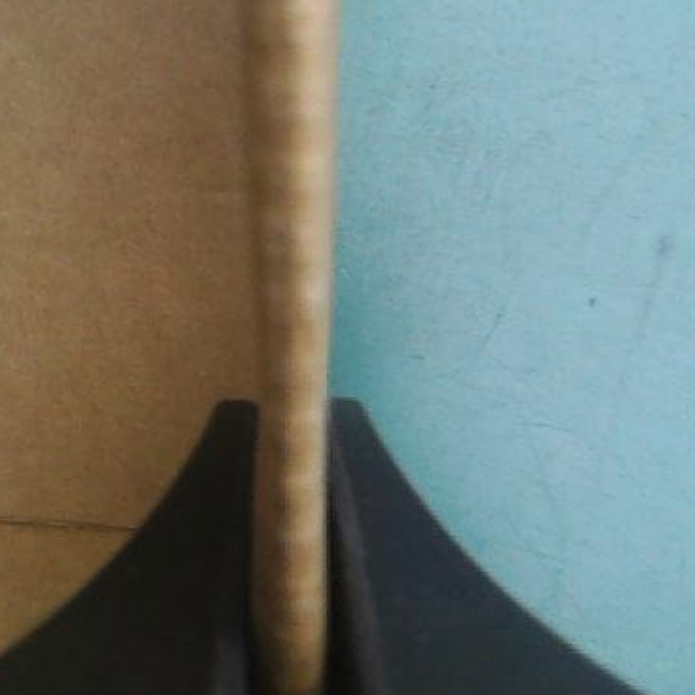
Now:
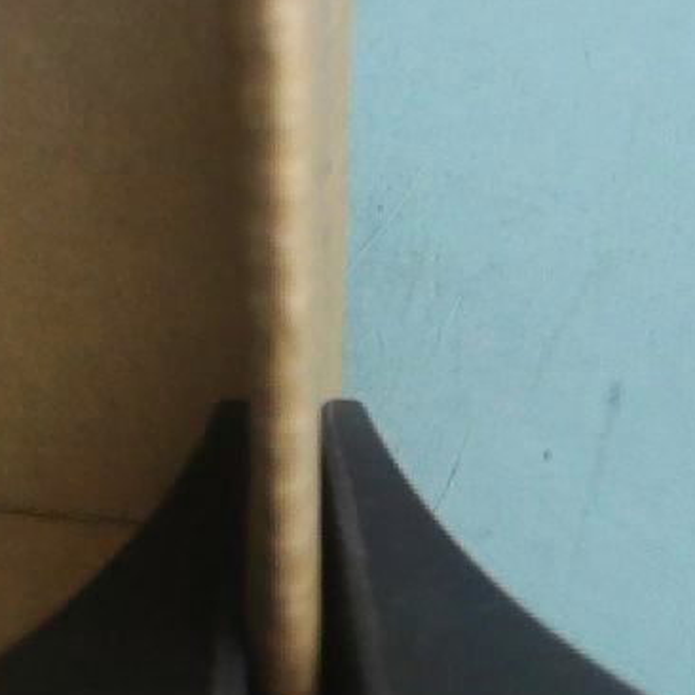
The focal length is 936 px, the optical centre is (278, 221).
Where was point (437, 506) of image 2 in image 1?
[486, 346]
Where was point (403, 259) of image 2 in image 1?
[457, 130]
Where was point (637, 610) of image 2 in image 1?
[681, 442]
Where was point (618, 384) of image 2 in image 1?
[667, 237]
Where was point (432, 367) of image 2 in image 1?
[482, 225]
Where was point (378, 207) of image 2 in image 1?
[434, 85]
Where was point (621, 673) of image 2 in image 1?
[665, 498]
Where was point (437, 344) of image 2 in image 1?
[488, 204]
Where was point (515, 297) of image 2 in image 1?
[565, 160]
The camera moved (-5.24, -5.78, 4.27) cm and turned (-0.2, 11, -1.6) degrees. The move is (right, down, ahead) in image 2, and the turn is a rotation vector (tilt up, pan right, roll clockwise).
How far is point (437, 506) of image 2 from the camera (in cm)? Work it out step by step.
Same point in image 1: (486, 346)
Lens distortion: small
Corrected for the turn = (486, 346) rotated by (0.2, -11, 1.6) degrees = (300, 343)
Shift in y = 343 - 506 = -163 px
Pixels from centre = 343 - 221 = 122 px
Depth = (focal length × move down - pixels from centre × move ahead) / shift = (936 × (-5.78) - 122 × 4.27) / (-163) = (-5410.08 - 520.94) / (-163) = -5931.02 / (-163) = 36.4 cm
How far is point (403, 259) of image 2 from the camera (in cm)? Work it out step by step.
Same point in image 1: (457, 130)
Lens distortion: small
Corrected for the turn = (457, 130) rotated by (0.2, -11, 1.6) degrees = (278, 131)
Shift in y = 131 - 259 = -128 px
Pixels from centre = 131 - 221 = -90 px
Depth = (focal length × move down - pixels from centre × move ahead) / shift = (936 × (-5.78) - (-90) × 4.27) / (-128) = (-5410.08 - (-384.3)) / (-128) = -5025.78 / (-128) = 39.3 cm
